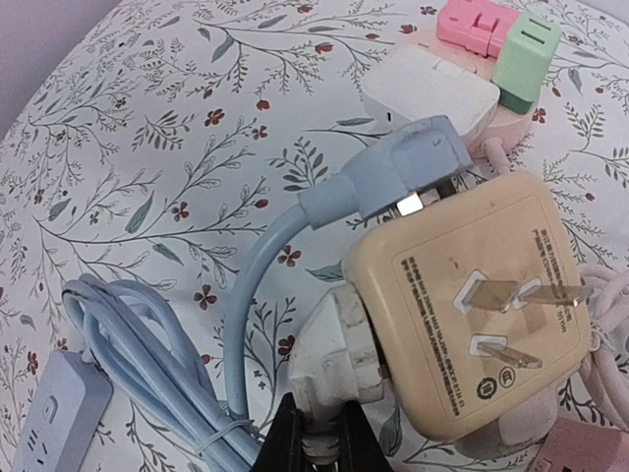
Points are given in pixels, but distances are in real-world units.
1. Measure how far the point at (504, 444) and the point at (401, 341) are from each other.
~5.5 cm.
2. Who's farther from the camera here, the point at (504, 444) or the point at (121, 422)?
The point at (121, 422).
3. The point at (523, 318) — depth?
~6.4 cm.
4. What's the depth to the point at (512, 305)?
~6.4 cm.
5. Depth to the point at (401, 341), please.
~6.6 cm.
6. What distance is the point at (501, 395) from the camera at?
~6.2 cm.
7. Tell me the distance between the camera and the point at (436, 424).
~6.4 cm.
